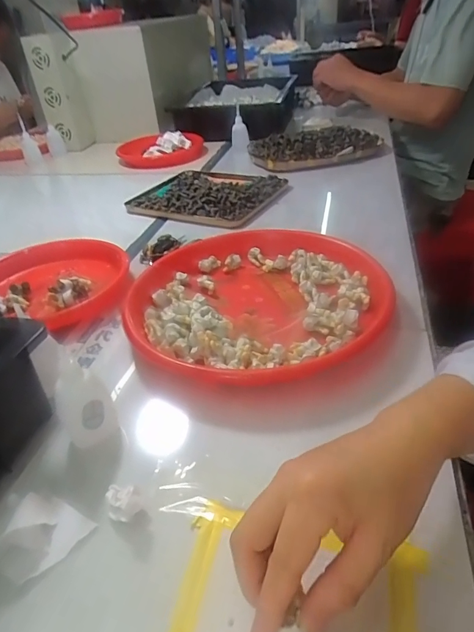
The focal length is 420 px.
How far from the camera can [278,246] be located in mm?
589

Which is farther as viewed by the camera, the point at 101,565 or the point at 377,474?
the point at 101,565

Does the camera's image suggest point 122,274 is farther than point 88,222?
No

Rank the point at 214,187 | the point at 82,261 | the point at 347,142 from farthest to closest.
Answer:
the point at 347,142 → the point at 214,187 → the point at 82,261

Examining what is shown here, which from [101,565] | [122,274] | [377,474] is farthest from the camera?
[122,274]

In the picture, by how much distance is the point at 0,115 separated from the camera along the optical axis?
147.9 cm

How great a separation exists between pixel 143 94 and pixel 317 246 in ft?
2.768

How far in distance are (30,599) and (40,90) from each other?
4.223 ft

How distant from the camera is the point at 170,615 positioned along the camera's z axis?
0.255m

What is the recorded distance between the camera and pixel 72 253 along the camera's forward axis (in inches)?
24.45

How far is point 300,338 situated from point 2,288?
1.408 feet

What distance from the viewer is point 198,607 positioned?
10.06 inches

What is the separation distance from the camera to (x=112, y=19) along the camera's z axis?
1.213 meters

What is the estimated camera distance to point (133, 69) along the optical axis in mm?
1102

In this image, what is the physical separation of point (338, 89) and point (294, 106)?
0.262 m

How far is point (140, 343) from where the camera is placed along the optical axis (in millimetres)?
416

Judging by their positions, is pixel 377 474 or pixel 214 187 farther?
pixel 214 187

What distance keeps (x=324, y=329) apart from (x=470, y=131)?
94.6 centimetres

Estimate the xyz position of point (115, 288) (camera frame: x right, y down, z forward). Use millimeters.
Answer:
(-156, -35, 543)

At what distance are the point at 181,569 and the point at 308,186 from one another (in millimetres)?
719

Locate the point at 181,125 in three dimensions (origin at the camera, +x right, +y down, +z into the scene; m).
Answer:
(-0.161, -0.548, 1.223)

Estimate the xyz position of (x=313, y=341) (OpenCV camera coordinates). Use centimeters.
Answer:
(7.5, 2.5, 41.5)

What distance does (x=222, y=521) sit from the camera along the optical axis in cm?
29.3
